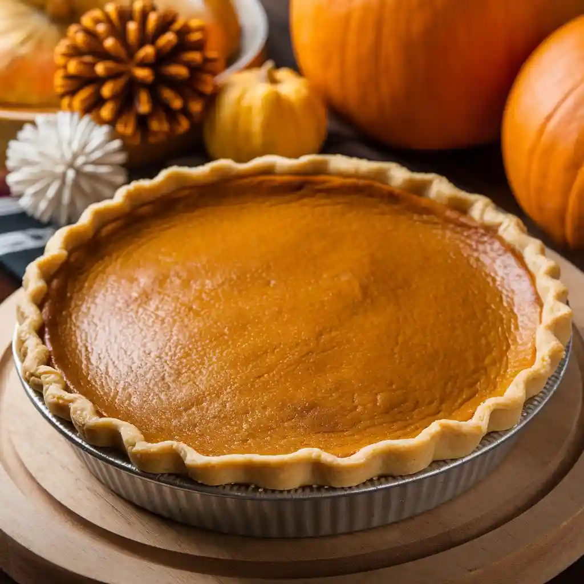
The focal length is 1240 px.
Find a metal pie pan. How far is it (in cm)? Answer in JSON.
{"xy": [308, 499], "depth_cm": 50.5}
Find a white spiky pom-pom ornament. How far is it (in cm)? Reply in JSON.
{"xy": [64, 165], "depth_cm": 71.3}
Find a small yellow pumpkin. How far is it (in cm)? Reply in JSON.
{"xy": [265, 116], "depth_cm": 73.6}
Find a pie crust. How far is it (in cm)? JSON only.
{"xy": [302, 458], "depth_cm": 49.9}
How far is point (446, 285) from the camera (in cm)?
60.5
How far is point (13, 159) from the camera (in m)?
0.721
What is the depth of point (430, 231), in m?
0.645
